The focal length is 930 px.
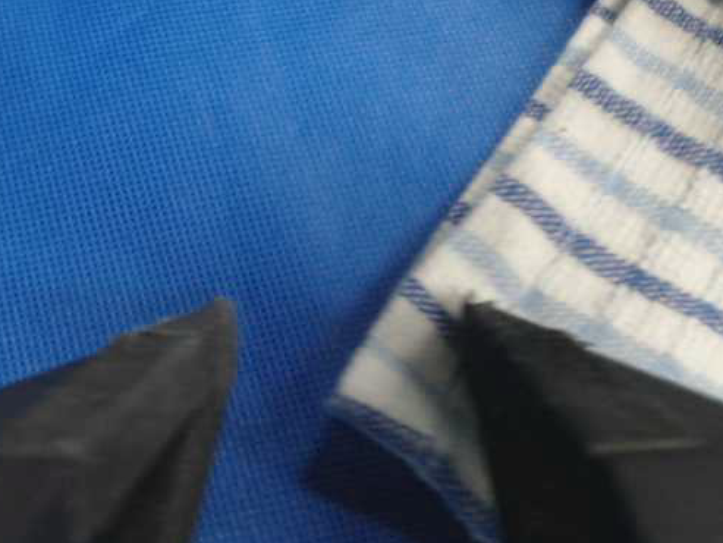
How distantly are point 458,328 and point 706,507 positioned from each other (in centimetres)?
8.2

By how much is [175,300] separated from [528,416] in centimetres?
7.8

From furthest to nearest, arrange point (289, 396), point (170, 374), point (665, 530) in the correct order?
point (289, 396), point (170, 374), point (665, 530)

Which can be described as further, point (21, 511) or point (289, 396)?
point (289, 396)

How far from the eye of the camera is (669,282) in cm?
17.3

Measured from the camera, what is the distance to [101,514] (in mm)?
99

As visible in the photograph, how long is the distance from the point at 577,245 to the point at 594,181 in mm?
14

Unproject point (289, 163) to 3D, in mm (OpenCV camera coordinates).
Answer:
(-14, -21, 181)

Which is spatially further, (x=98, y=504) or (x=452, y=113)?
(x=452, y=113)

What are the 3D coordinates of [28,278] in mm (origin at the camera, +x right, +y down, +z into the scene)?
(-62, 1, 172)

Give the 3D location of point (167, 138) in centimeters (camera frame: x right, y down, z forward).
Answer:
(-3.8, -2.6, 18.2)

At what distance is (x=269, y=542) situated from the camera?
0.162m

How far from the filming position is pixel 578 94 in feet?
0.616

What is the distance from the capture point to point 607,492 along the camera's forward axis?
91 millimetres

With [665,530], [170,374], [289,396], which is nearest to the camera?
[665,530]

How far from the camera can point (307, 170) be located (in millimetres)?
181

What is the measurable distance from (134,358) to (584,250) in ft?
0.298

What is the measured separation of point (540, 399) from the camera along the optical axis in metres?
0.114

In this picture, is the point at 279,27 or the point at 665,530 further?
the point at 279,27

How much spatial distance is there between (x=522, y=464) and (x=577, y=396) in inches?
0.65

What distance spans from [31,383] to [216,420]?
0.041 m

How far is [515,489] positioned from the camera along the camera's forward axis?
13.1cm

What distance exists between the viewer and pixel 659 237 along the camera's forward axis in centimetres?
17.8
